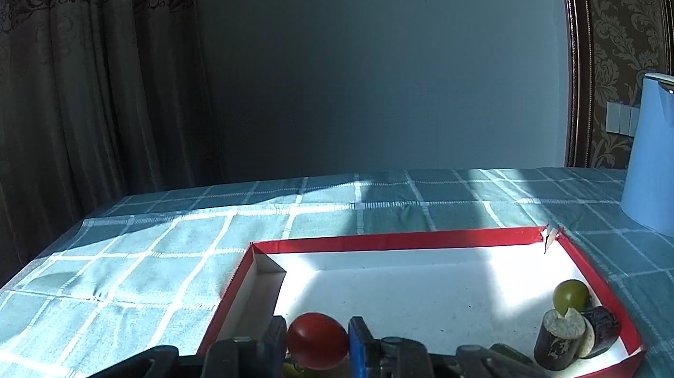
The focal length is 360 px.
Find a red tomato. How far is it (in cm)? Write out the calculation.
Position in the image: (318, 341)
Opposite edges: (318, 312), (318, 370)
Span in pixels = 370 - 312 = 58 px
Real span ≈ 2.5 cm
Distance = focal length × real span / span in pixels = 360 × 2.5 / 58 = 15.5 cm
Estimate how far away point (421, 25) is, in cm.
92.0
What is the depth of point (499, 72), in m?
0.91
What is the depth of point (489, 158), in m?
1.04
